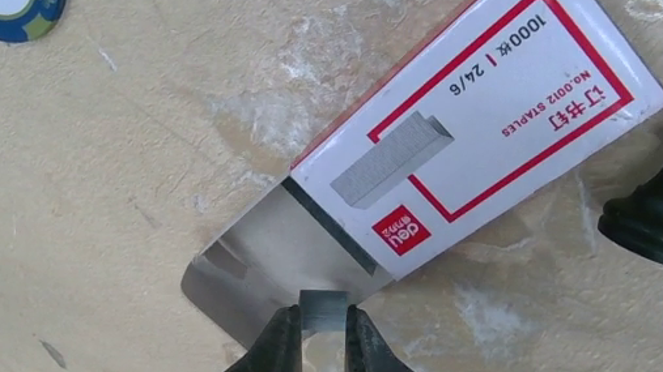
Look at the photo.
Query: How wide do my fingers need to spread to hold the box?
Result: around 37 millimetres
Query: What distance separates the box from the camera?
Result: around 105 millimetres
